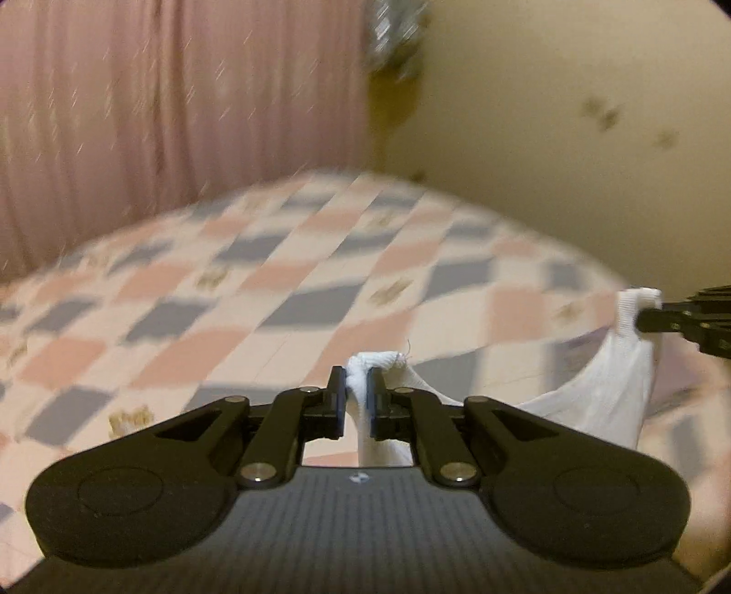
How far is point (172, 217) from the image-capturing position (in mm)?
882

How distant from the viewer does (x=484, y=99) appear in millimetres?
1366

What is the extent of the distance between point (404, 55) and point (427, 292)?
1.404m

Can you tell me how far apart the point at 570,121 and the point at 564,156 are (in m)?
0.173

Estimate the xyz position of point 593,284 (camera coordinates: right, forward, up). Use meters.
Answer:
(0.588, 0.715, 0.018)

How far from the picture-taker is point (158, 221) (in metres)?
0.859

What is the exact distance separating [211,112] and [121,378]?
101.3cm

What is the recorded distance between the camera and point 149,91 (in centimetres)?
83.5

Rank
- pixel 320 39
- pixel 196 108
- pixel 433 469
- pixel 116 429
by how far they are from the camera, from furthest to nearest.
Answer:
pixel 320 39, pixel 196 108, pixel 116 429, pixel 433 469

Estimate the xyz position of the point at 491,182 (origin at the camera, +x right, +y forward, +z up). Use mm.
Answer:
(642, 1532, 537)

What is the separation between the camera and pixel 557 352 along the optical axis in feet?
1.657

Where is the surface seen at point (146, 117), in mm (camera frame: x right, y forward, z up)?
(-732, 876, 596)

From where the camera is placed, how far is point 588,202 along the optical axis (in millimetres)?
1257

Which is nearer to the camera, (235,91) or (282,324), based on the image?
(282,324)

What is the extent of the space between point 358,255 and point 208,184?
777mm

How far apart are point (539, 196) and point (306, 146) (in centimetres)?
110.4

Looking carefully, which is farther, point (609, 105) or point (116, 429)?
point (609, 105)

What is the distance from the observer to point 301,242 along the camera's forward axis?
0.798 meters

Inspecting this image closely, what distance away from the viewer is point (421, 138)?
1.663 m

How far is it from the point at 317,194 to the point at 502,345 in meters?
0.773

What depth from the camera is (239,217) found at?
2.926 feet

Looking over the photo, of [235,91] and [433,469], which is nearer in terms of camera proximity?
[433,469]

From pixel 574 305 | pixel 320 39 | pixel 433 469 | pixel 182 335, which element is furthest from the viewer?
pixel 320 39
